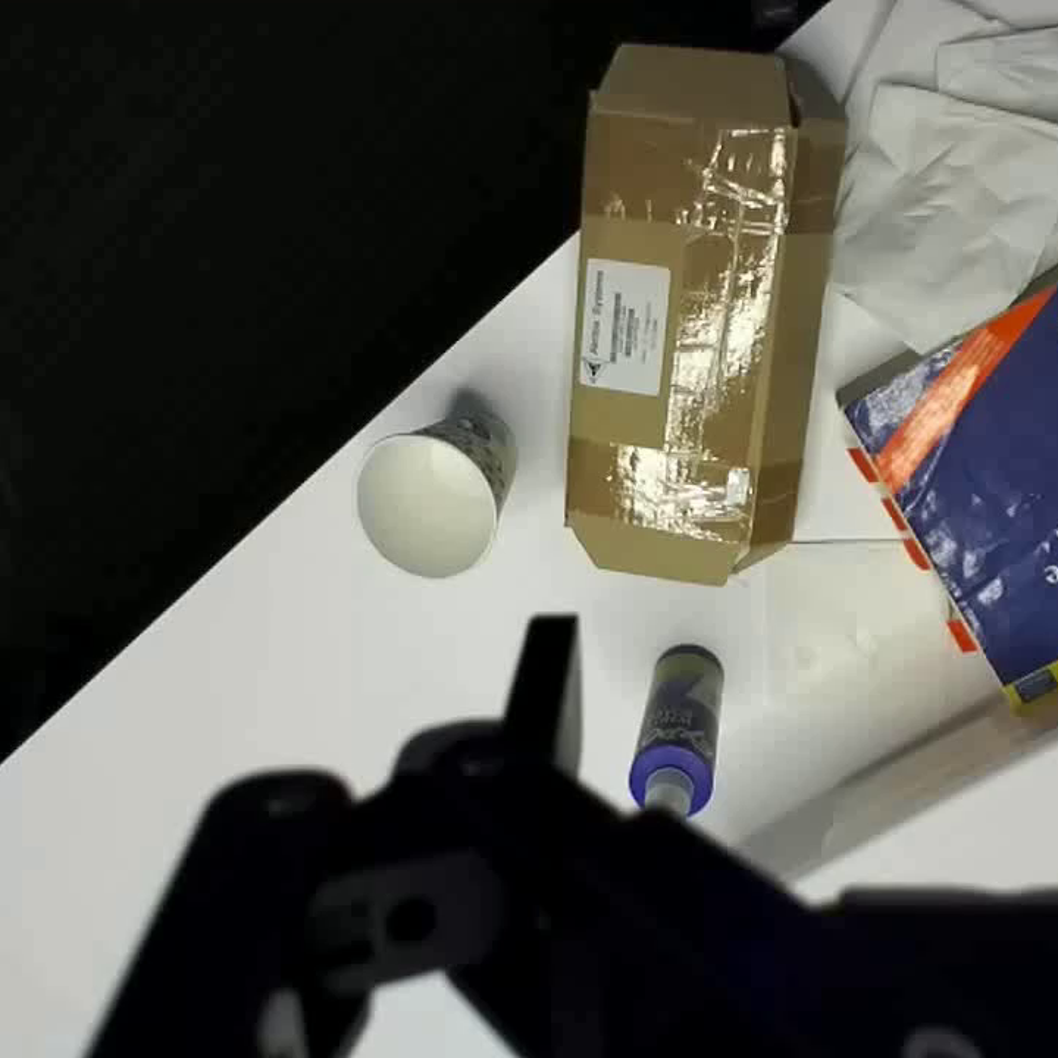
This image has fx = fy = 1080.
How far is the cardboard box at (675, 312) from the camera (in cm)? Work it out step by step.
True size ≈ 14.7 cm
Opposite edges: (575, 301), (819, 330)
Apparent size = √((819 − 575)² + (330 − 301)²) = 246 px
Depth = focal length × true size / apparent size = 1080 × 14.7 / 246 = 64.5 cm
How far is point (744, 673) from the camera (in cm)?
77.5
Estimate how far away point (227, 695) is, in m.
0.828
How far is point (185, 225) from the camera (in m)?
1.480
